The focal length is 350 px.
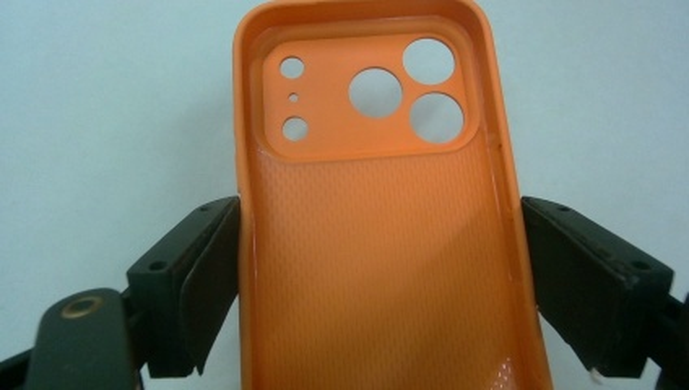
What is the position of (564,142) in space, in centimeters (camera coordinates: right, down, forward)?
(9.4, -2.3, 15.0)

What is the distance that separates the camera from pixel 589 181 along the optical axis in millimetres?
143

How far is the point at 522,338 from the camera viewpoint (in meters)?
0.084

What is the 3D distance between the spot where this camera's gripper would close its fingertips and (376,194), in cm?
2.2

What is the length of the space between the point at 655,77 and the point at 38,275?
0.902 ft

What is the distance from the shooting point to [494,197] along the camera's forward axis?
0.092 meters

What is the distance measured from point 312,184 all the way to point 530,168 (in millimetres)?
101

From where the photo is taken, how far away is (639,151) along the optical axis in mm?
148

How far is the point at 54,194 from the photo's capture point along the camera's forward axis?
0.476 feet

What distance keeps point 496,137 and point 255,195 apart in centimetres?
6.4

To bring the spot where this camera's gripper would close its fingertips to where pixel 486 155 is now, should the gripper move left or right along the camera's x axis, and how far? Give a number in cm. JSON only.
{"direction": "right", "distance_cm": 2.8}

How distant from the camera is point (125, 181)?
0.147 metres

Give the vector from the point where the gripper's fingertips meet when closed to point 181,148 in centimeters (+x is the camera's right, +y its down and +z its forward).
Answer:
(-8.1, -2.8, 3.9)

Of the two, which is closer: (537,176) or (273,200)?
(273,200)

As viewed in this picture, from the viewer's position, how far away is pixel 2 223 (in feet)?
0.462

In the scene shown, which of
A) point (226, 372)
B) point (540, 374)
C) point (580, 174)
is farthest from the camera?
point (580, 174)

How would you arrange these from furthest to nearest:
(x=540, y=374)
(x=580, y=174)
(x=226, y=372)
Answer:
1. (x=580, y=174)
2. (x=226, y=372)
3. (x=540, y=374)

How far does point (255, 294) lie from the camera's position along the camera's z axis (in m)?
0.087

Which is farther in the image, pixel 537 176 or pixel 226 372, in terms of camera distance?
pixel 537 176

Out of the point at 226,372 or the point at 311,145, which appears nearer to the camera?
the point at 311,145

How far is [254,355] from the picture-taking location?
0.272 ft

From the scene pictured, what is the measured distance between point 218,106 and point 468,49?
111 millimetres

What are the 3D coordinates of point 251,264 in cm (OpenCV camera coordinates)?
(-2.3, 1.7, 8.7)

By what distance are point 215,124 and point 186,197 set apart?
0.036m

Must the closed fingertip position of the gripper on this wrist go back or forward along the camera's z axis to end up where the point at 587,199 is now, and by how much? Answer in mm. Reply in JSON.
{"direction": "forward", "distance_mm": 27}

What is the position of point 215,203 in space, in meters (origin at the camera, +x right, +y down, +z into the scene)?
(-0.032, 0.002, 0.087)

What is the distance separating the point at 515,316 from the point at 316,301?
50 millimetres
